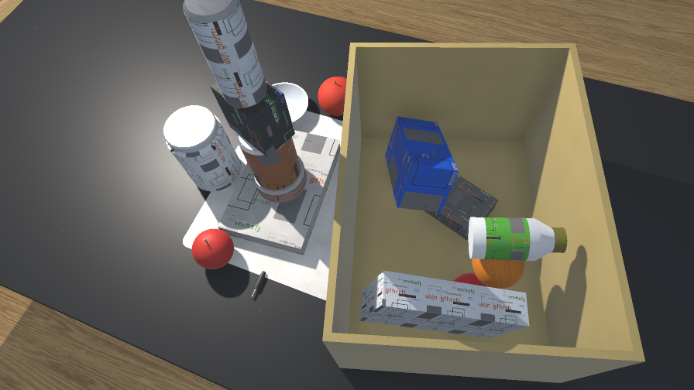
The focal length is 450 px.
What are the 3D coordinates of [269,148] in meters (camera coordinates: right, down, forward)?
(-0.102, -0.060, 0.588)

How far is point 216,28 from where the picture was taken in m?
0.424

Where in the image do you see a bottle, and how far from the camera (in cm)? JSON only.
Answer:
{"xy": [513, 239], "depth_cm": 51.6}

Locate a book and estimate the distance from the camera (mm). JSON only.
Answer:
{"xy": [287, 216], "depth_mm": 719}

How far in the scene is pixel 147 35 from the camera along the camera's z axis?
97.3 centimetres

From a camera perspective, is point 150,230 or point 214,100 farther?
point 214,100

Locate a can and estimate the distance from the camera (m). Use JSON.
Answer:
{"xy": [228, 49], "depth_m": 0.449}

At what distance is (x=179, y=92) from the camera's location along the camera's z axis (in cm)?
89.2

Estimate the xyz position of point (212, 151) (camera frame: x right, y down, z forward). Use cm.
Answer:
(-20.5, -6.7, 68.7)

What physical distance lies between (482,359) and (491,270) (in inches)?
4.91

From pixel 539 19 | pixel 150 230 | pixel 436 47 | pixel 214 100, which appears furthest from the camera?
pixel 539 19

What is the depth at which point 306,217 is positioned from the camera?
716mm

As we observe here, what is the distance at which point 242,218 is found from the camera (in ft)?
2.370

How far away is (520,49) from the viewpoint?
60.1 centimetres

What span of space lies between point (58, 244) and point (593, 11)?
2.449 meters

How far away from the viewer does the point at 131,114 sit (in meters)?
0.873

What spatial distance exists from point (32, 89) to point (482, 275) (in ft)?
3.098

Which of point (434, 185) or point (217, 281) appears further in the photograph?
point (217, 281)

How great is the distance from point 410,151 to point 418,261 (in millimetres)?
175

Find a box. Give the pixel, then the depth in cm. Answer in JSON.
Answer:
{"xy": [464, 206], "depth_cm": 70.1}

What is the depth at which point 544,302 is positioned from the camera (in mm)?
652
